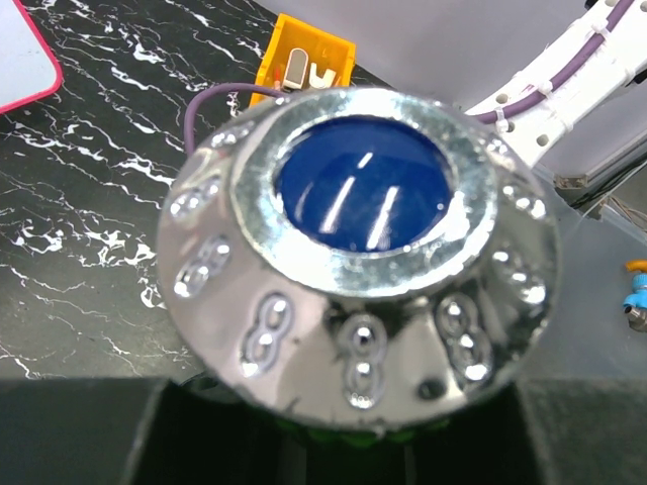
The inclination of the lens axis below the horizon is 56°.
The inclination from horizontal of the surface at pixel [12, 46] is 45°.
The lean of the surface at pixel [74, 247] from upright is 90°.
